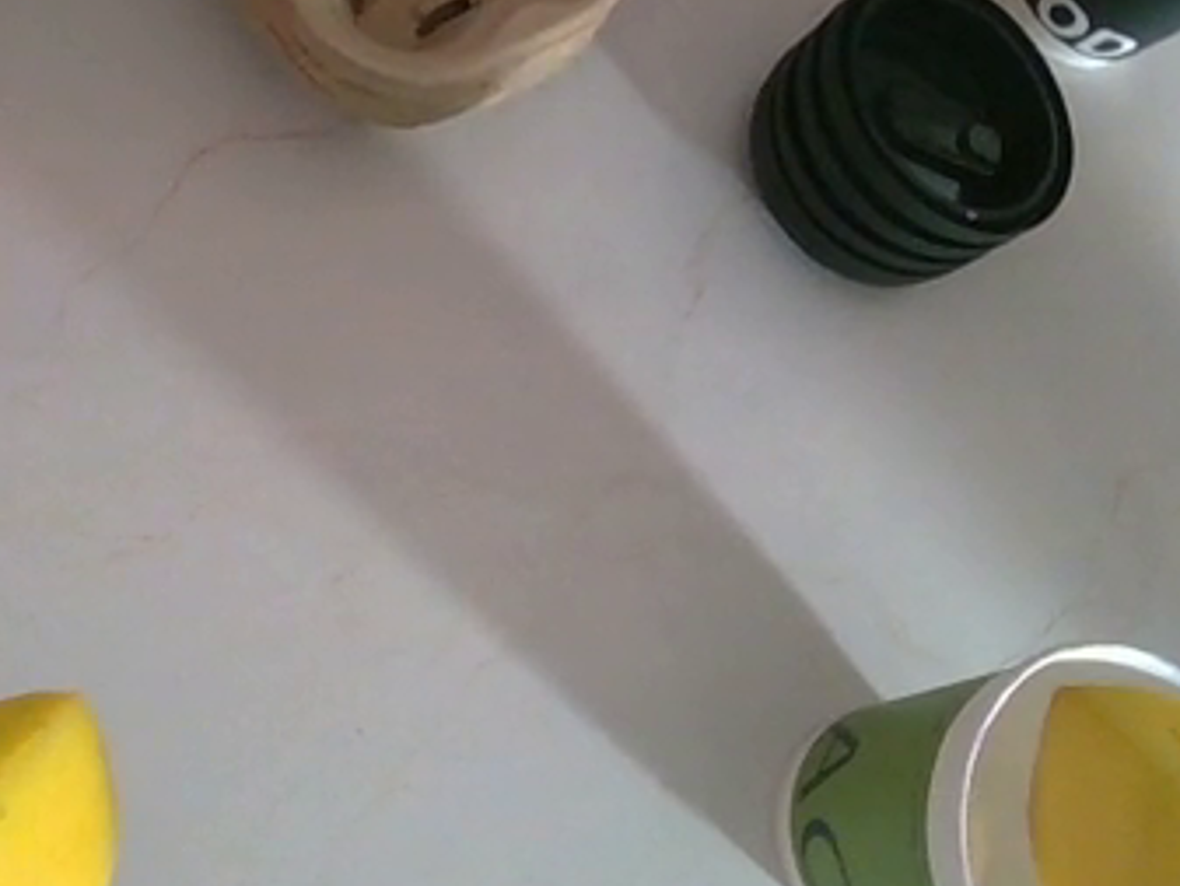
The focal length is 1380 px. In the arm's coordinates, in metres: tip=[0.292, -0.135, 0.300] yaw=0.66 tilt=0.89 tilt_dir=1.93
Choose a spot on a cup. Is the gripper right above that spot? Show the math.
Cup: at (933, 831)
Going straight down, the gripper lands at: (188, 805)
Offset right in the picture ≈ 0.151 m
Offset up in the picture ≈ -0.007 m
Picture right, in the arm's axes = (cos(yaw), sin(yaw)) = (cos(0.66), sin(0.66)) = (0.790, 0.613)
Picture up, in the arm's axes = (-sin(yaw), cos(yaw)) = (-0.613, 0.790)
Move = offset right · picture right + offset up · picture up = 0.151 · (0.790, 0.613) + (-0.007) · (-0.613, 0.790) = (0.124, 0.087) m
New position = tip + move = (0.292, -0.135) + (0.124, 0.087) = (0.416, -0.048) m
Length of the move = √(0.124² + 0.087²) = 0.151 m
Lined up (within 0.02 m)? 0.151 ≥ 0.02, so no
